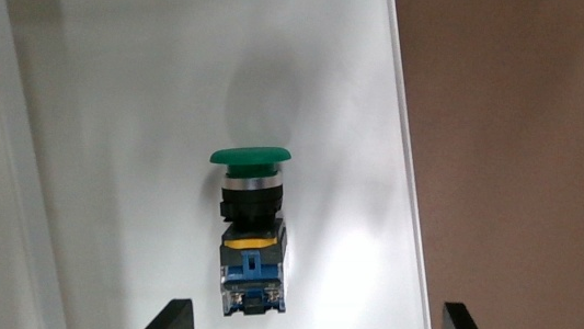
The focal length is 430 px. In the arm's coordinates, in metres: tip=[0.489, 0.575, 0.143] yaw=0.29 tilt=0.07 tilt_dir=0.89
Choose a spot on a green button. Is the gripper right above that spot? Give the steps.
Green button: at (251, 229)
Spot straight below the gripper: (321, 247)
Offset right in the image ≈ -0.034 m
Offset up in the image ≈ 0.022 m
Image right, in the arm's axes = (cos(yaw), sin(yaw)) = (cos(0.29), sin(0.29)) = (0.958, 0.286)
Image up, in the arm's axes = (-sin(yaw), cos(yaw)) = (-0.286, 0.958)
Move = offset right × image right + offset up × image up = -0.034 × (0.958, 0.286) + 0.022 × (-0.286, 0.958) = (-0.039, 0.011) m
Goal = tip + move = (0.489, 0.575) + (-0.039, 0.011) = (0.450, 0.586) m
Distance to move = √((-0.039)² + 0.011²) = 0.041 m
Lined up (within 0.02 m)? 0.041 ≥ 0.02, so no
